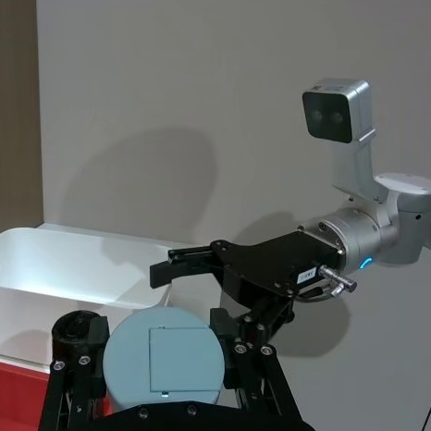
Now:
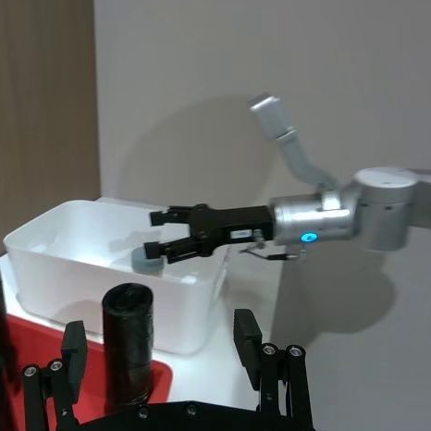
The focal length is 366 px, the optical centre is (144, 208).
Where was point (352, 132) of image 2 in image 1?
[280, 163]
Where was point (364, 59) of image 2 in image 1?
[287, 99]
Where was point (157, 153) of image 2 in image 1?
[101, 179]
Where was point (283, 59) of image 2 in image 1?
[218, 95]
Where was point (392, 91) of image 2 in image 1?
hidden
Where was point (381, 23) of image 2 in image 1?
[299, 69]
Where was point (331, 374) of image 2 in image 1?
hidden
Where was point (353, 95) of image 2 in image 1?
[279, 130]
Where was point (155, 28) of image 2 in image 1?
[99, 60]
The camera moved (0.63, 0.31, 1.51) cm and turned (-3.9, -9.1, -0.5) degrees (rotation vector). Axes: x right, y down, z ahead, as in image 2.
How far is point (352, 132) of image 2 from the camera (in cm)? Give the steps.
Same point in image 1: (280, 163)
Lens distortion: small
With the camera's turn undone = (280, 163) rotated by (3.9, 9.1, 0.5) degrees = (354, 134)
Disparity in x = 354 - 352 = 2 px, too small to triangulate
Estimated depth ~ 73.0 cm
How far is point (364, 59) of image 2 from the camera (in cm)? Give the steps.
Same point in image 1: (287, 99)
Lens distortion: small
With the camera's turn undone = (287, 99) rotated by (3.9, 9.1, 0.5) degrees = (365, 63)
Disparity in y = 63 - 59 = 4 px, too small to triangulate
Estimated depth ~ 68.2 cm
